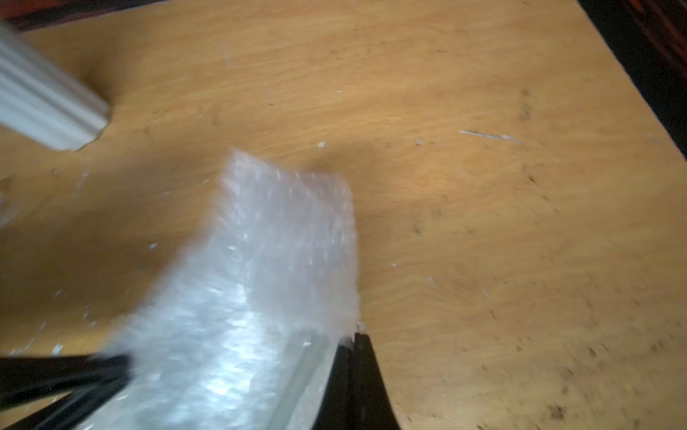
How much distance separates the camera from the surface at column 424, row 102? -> Around 28.6 cm.
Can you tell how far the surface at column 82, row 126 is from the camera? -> Depth: 29.4 cm.
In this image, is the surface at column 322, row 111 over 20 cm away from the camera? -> Yes.
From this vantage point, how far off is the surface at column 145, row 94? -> The depth is 33.0 cm.
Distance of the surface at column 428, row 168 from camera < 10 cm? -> No.
